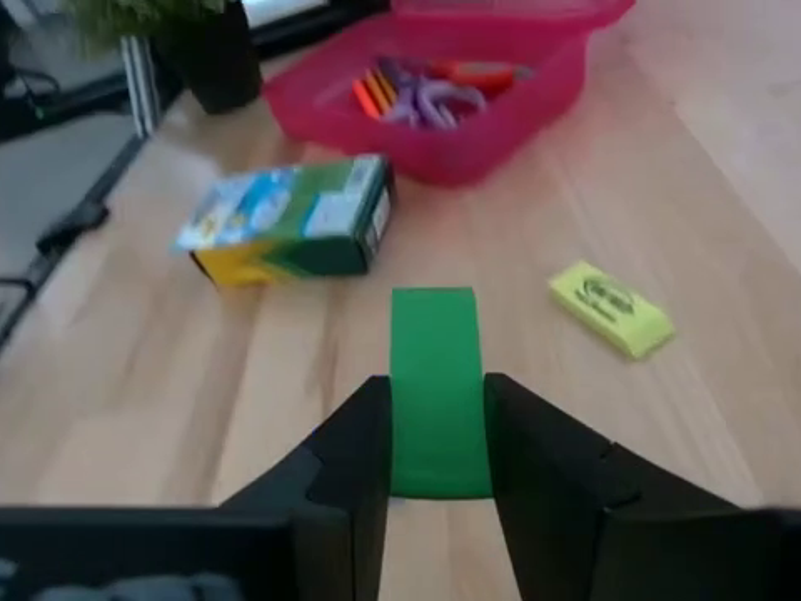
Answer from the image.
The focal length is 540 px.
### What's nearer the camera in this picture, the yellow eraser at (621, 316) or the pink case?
yellow eraser

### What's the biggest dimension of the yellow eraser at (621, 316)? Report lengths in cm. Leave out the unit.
4.8

